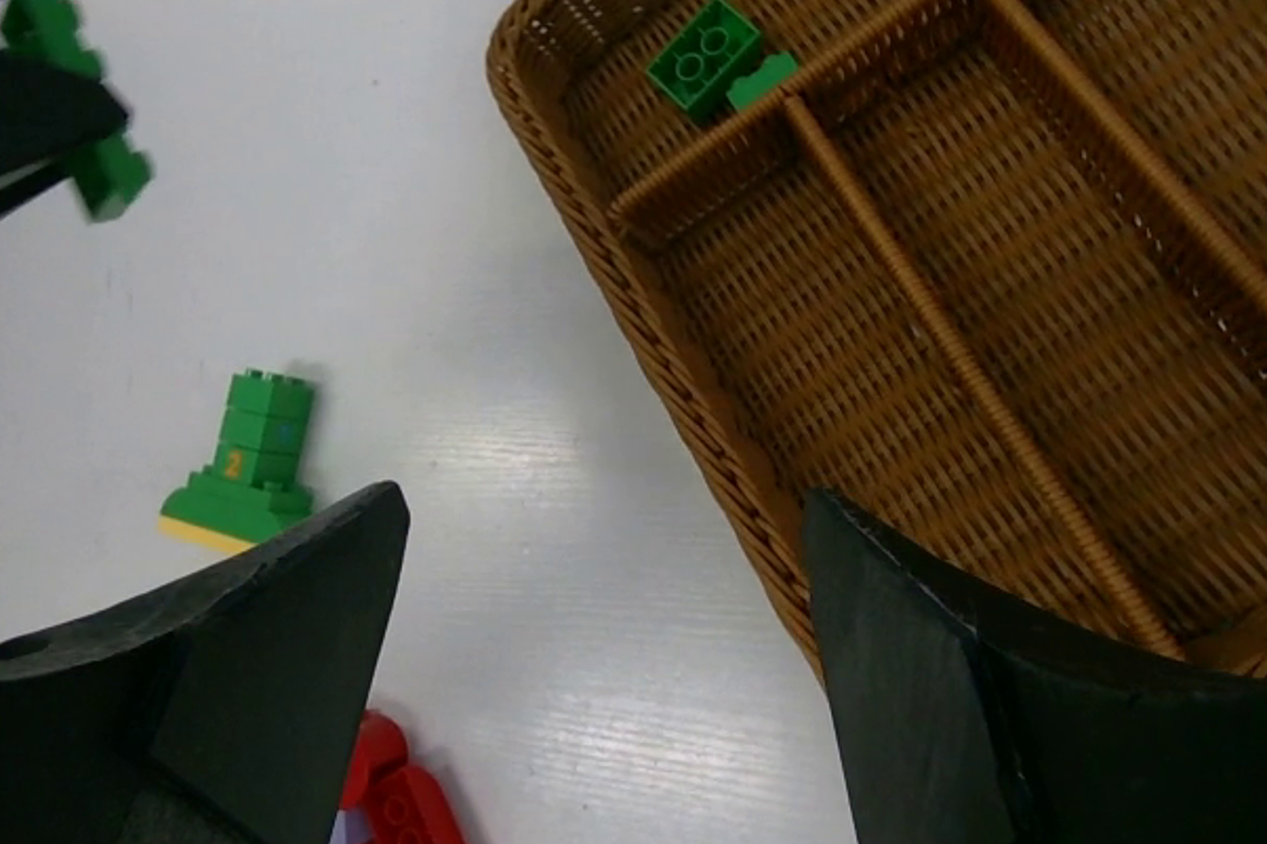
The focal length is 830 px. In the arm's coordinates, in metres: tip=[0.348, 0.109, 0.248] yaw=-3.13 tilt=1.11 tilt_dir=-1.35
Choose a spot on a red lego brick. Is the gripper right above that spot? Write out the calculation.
Red lego brick: at (417, 834)
Spot straight below the gripper: (831, 543)
Error right in the image ~ -0.196 m
Error up in the image ~ -0.137 m
Image right, in the arm's axes = (cos(yaw), sin(yaw)) = (cos(-3.13), sin(-3.13)) = (-1.000, -0.012)
Image up, in the arm's axes = (-sin(yaw), cos(yaw)) = (0.012, -1.000)
Move = error right * image right + error up * image up = -0.196 * (-1.000, -0.012) + (-0.137) * (0.012, -1.000) = (0.194, 0.139) m
New position = tip + move = (0.348, 0.109) + (0.194, 0.139) = (0.542, 0.248) m
Length of the move = sqrt(0.194**2 + 0.139**2) = 0.239 m
Lined up (within 0.02 m)? 0.239 >= 0.02, so no
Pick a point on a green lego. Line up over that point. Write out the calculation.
Green lego: at (718, 49)
Spot straight below the gripper: (831, 543)
Error right in the image ~ -0.034 m
Error up in the image ~ 0.223 m
Image right, in the arm's axes = (cos(yaw), sin(yaw)) = (cos(-3.13), sin(-3.13)) = (-1.000, -0.012)
Image up, in the arm's axes = (-sin(yaw), cos(yaw)) = (0.012, -1.000)
Move = error right * image right + error up * image up = -0.034 * (-1.000, -0.012) + 0.223 * (0.012, -1.000) = (0.037, -0.223) m
New position = tip + move = (0.348, 0.109) + (0.037, -0.223) = (0.385, -0.114) m
Length of the move = sqrt(0.037**2 + (-0.223)**2) = 0.226 m
Lined up already (within 0.02 m)? 0.226 >= 0.02, so no
